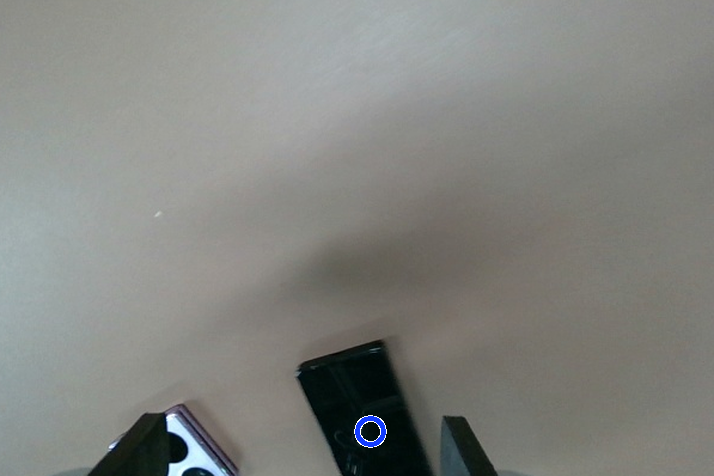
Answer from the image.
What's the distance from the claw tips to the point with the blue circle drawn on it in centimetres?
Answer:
21.0 cm
